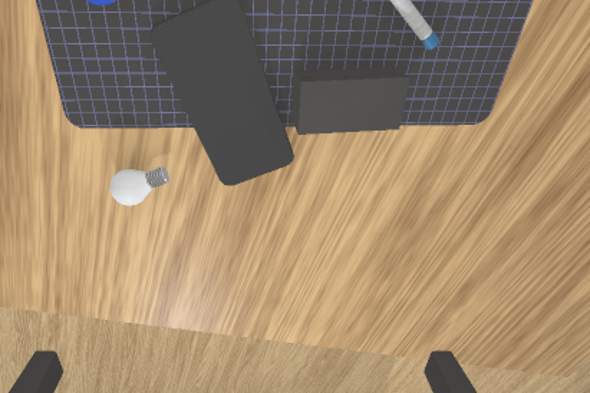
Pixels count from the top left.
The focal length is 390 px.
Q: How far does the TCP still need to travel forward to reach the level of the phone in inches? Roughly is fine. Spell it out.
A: eleven inches
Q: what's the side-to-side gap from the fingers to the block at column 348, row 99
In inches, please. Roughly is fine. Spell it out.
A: right: three inches
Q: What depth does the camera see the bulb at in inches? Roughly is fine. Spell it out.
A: fourteen inches
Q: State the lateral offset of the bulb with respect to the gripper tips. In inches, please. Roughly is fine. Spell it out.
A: left: four inches
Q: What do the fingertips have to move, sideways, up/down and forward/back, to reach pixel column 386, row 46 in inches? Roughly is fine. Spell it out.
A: right: five inches, up: one inch and forward: eleven inches
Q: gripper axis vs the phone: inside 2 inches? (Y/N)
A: Y
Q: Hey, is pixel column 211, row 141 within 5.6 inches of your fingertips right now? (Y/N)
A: N
